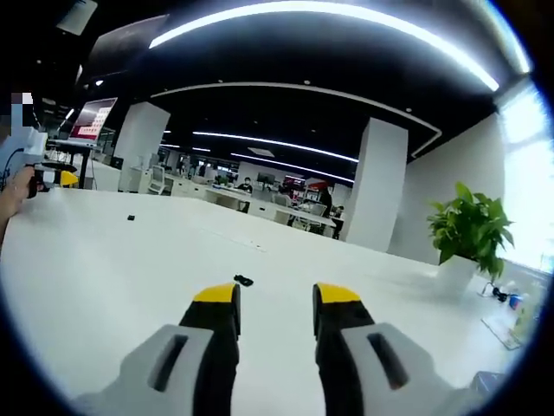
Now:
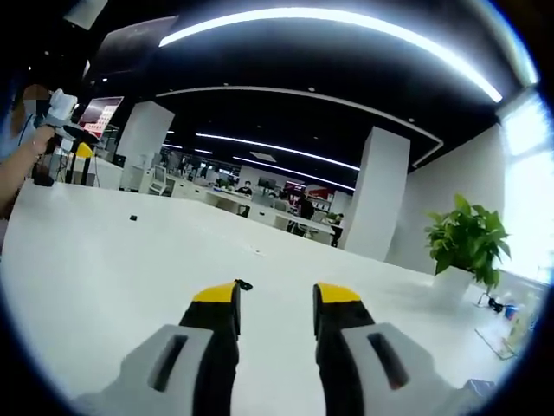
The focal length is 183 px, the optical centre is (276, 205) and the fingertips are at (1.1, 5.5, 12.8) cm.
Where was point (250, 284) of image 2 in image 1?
[250, 280]
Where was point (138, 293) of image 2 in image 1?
[138, 293]
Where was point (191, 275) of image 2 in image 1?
[191, 273]
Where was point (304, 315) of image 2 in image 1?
[304, 311]
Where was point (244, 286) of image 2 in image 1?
[244, 282]
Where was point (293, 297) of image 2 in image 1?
[294, 293]
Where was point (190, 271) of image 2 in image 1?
[190, 270]
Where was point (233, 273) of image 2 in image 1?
[232, 270]
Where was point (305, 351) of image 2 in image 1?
[305, 349]
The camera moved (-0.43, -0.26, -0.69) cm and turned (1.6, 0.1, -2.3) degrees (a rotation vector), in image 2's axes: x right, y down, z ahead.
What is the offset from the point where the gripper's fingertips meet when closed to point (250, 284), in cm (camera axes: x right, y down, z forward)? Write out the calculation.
Same point in image 1: (250, 280)
Lens distortion: small
Without the rotation = (250, 280) rotated by (-1.6, -0.1, 2.3) degrees = (246, 285)
Shift in x = 246 - 250 = -4 px, too small to triangulate
Depth by eye ≈ 30.2 cm
Right of the camera ≈ -4.6 cm
Down from the camera ≈ 14.1 cm
From the fingertips = (right, down, depth) - fingertips = (-4.6, 14.1, 30.2) - (1.1, 5.5, 12.8) = (-5.7, 8.6, 17.4) cm
Between the fingers? no
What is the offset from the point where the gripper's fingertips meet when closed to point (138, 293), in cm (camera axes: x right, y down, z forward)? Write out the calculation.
Same point in image 1: (138, 293)
Lens distortion: too large to triangulate
Depth by eye ≈ 15.7 cm
Right of the camera ≈ -16.9 cm
Down from the camera ≈ 10.8 cm
From the fingertips = (right, down, depth) - fingertips = (-16.9, 10.8, 15.7) - (1.1, 5.5, 12.8) = (-18.0, 5.3, 2.9) cm
Between the fingers? no
